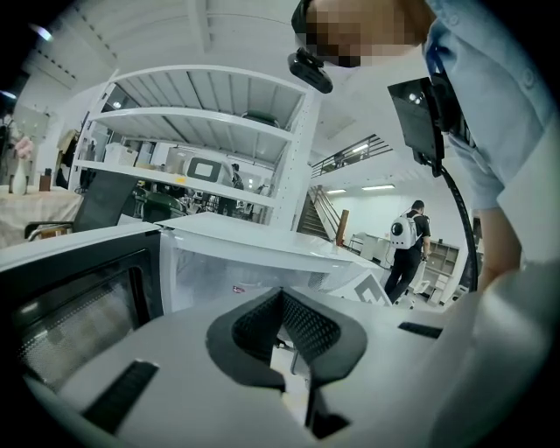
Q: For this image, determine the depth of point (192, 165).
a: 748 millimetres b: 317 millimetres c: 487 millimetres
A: a
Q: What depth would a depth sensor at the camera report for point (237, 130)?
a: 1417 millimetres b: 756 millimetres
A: b
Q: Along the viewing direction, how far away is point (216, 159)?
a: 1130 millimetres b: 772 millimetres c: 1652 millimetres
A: b
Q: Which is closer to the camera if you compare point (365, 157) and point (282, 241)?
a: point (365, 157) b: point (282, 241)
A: b
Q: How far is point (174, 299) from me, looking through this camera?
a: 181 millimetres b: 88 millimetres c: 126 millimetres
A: a
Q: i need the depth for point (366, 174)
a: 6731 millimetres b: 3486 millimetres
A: b
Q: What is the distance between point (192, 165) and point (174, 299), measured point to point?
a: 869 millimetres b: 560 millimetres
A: a
